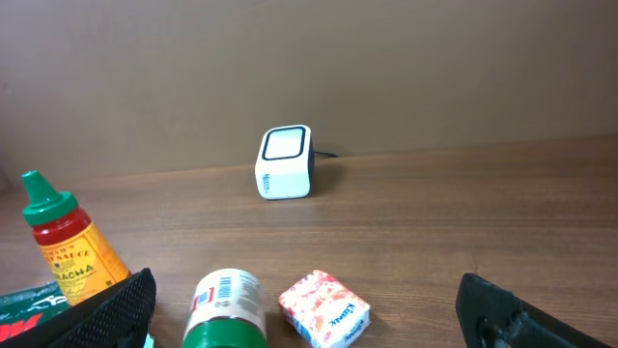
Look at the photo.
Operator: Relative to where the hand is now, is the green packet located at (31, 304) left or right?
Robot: left
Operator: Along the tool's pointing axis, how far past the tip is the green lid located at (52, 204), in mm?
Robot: 167 mm
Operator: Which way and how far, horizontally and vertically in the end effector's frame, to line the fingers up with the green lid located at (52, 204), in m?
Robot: left by 0.228 m / down by 0.070 m
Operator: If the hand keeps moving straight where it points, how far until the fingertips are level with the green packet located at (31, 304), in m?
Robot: 0.194 m
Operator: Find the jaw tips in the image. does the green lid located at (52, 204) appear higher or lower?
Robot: higher
